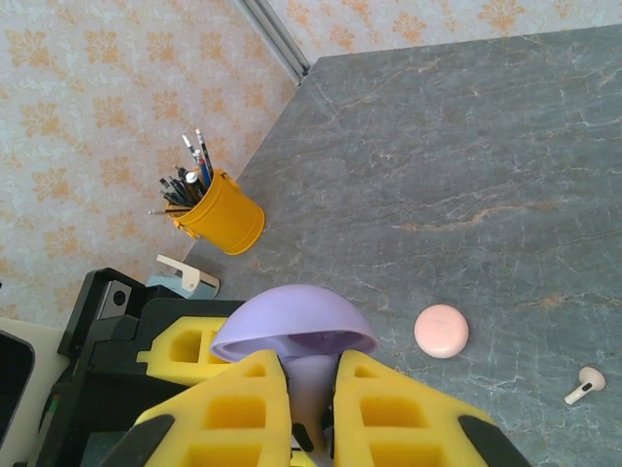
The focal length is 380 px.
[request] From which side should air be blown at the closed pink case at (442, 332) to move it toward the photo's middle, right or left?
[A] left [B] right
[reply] B
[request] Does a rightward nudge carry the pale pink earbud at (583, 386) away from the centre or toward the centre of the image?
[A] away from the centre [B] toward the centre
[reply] A
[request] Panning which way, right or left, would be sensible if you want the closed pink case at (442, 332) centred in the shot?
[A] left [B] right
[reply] B
